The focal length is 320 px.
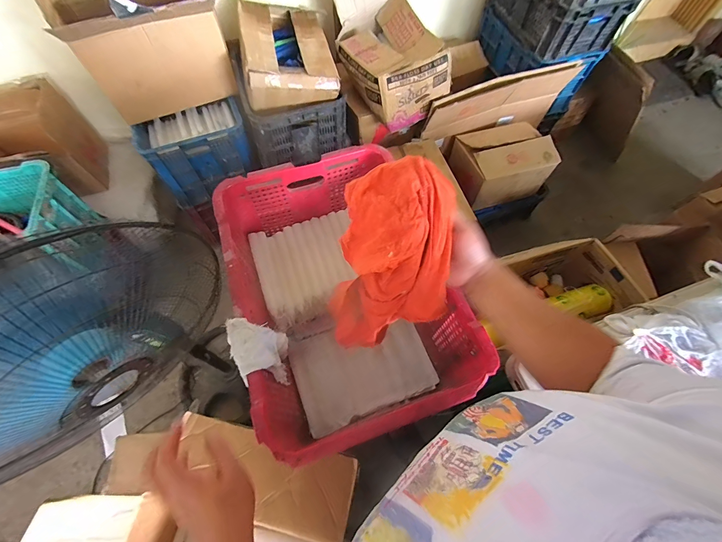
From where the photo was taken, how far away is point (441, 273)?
0.363 meters

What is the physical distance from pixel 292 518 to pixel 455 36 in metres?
2.136

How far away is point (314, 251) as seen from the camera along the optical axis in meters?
0.746

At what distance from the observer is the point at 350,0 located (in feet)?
4.076

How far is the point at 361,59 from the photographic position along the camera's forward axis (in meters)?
1.163

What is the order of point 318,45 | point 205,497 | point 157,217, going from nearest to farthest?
point 205,497 → point 318,45 → point 157,217

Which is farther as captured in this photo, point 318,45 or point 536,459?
point 318,45

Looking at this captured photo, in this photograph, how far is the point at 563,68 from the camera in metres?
1.300

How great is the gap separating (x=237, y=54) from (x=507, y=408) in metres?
1.523

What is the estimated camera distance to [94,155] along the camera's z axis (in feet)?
4.677

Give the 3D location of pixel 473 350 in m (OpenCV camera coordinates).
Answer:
(0.179, 0.128, 0.509)

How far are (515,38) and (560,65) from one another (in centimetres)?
29.7

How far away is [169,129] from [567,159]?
7.117 feet

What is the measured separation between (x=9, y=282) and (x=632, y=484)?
0.765m

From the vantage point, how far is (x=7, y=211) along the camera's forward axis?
46.30 inches

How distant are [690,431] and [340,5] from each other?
1585 mm

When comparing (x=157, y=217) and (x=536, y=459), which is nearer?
(x=536, y=459)

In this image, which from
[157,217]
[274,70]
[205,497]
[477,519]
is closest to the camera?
[477,519]

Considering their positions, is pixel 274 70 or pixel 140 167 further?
pixel 140 167

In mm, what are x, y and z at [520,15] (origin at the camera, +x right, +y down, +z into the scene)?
(695, -1113, 1388)

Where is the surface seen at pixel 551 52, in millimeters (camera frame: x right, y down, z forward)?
(768, -882, 1285)

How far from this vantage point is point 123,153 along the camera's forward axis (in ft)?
5.000

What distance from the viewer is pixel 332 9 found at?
1360mm
